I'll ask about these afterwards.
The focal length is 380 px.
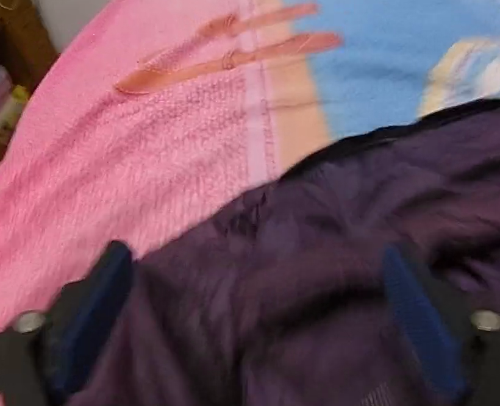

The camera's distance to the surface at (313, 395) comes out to 6.2 inches.
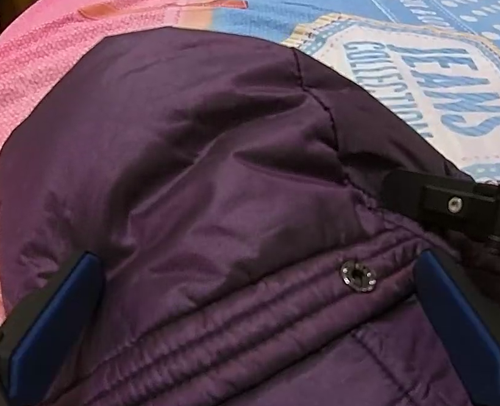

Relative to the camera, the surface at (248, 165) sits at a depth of 5.1 inches.
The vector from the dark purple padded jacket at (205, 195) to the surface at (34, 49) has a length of 17.7 inches.
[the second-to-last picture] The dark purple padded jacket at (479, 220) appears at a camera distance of 7.0 inches.
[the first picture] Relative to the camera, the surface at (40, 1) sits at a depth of 65.0 inches.
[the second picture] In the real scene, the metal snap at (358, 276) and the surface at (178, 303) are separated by 2.1 inches, point to point.
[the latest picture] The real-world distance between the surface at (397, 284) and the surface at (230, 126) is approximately 3.2 inches.
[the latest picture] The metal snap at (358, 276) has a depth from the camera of 4.4 inches.
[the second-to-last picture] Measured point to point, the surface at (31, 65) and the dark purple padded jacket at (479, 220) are 78.9 inches apart.
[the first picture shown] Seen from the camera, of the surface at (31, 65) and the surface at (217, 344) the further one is the surface at (31, 65).
